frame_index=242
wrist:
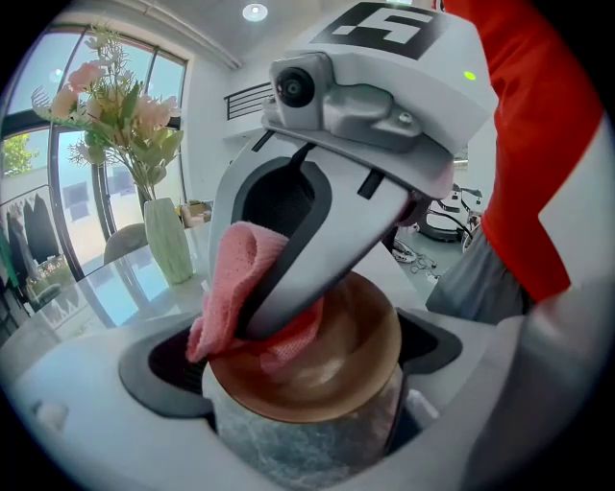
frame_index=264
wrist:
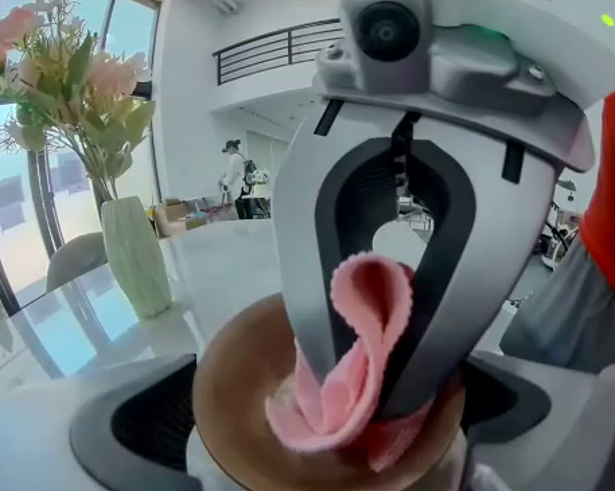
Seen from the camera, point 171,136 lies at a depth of 2.89 m.
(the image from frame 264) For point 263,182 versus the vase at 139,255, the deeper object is point 263,182.
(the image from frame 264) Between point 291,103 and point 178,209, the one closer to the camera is point 178,209.
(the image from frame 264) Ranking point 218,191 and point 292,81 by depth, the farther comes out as point 218,191.
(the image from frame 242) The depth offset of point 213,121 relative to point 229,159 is -0.97 m.
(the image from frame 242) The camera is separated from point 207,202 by 2.89 m.
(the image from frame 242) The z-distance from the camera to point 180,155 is 2.40 m.
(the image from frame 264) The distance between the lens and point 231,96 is 3.46 m.
